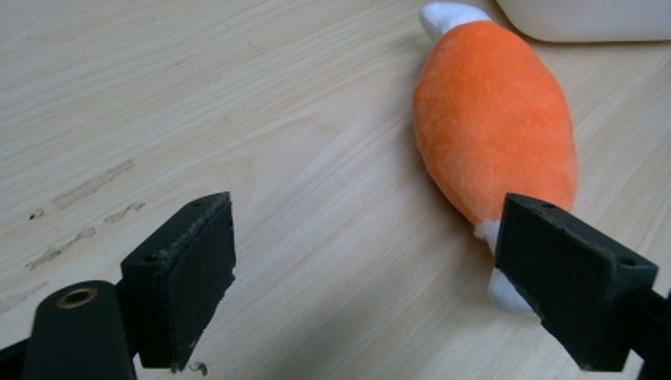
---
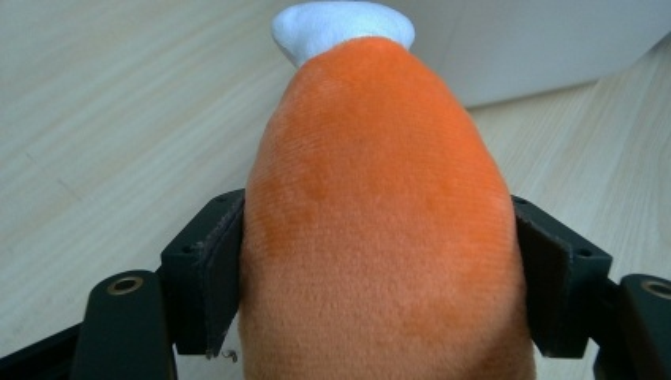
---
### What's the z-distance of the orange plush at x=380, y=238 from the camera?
Approximately 2.7 inches.

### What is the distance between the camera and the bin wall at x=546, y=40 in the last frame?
Approximately 6.4 inches.

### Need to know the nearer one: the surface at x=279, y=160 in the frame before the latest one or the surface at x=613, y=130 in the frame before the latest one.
The surface at x=279, y=160 in the frame before the latest one.

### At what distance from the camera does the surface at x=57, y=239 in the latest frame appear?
Approximately 6.2 inches.

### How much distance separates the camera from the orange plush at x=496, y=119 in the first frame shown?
Approximately 5.8 inches.

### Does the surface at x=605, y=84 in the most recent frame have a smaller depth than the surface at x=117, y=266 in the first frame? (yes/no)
No.

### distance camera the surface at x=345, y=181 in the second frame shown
Approximately 2.9 inches.

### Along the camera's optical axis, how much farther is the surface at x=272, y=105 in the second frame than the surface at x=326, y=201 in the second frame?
Approximately 5.1 inches.

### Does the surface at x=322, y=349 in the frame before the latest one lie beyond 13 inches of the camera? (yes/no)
No.

